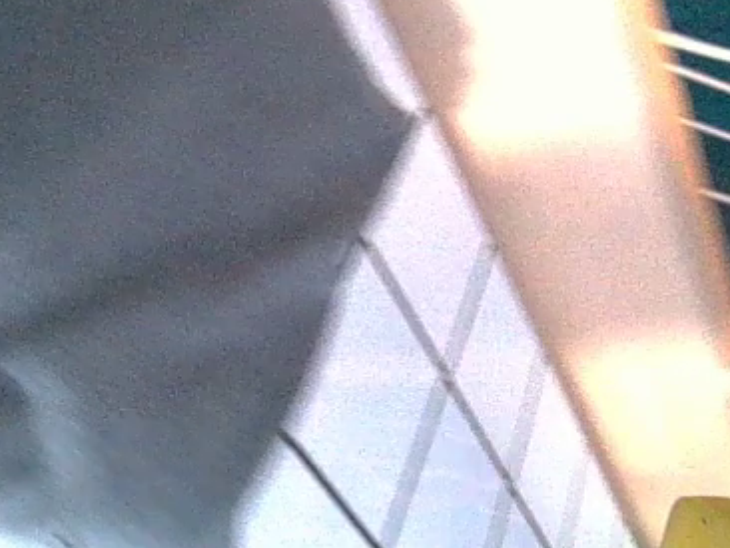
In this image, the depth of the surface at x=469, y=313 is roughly 441mm.
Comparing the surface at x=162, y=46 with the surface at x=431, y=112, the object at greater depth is the surface at x=431, y=112.
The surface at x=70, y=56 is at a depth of 185mm.
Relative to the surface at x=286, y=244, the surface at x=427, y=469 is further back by 148mm.
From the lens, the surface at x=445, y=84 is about 419mm away.
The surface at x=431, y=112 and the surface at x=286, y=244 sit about 202mm from each other.
